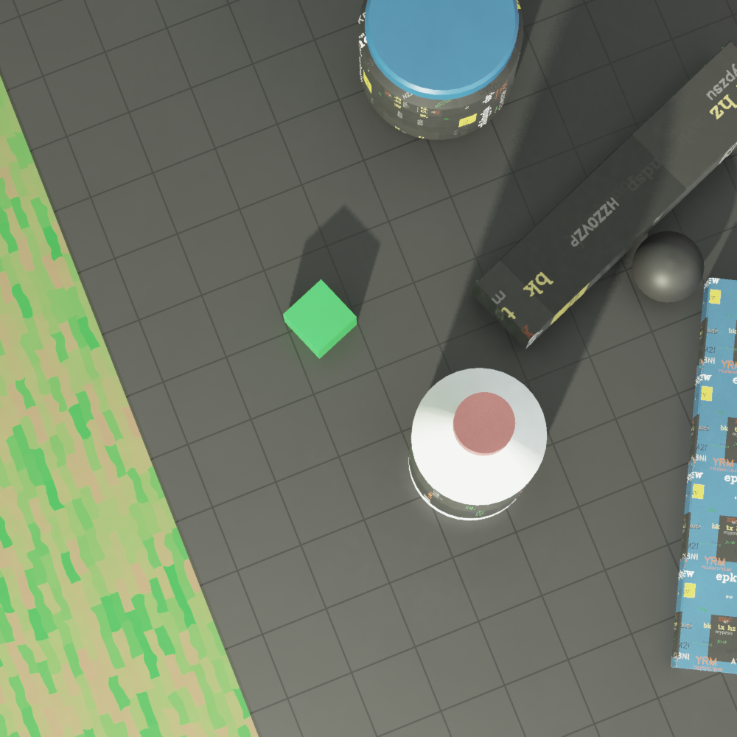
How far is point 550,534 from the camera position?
136.6cm

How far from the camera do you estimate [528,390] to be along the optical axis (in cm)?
124.4

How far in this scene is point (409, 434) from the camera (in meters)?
1.37

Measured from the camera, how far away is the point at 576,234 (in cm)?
134.9

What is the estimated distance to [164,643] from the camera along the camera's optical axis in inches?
87.90

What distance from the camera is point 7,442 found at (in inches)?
88.87

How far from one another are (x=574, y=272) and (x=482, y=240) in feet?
0.22

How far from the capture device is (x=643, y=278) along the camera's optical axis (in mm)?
1355

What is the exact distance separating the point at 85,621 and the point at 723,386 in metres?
1.02

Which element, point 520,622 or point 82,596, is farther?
point 82,596

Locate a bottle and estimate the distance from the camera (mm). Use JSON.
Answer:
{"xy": [475, 443], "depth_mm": 1185}

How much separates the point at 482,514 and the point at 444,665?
0.09 metres

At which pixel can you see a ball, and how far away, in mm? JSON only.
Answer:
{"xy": [668, 266], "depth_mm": 1346}

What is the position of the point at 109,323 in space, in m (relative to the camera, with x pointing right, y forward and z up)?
(-0.146, 1.382, 0.026)

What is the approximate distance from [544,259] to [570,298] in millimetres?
26

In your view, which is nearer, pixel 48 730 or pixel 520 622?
pixel 520 622

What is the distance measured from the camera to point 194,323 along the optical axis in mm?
1382

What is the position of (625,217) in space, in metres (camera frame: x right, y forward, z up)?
(0.142, 1.350, 0.083)
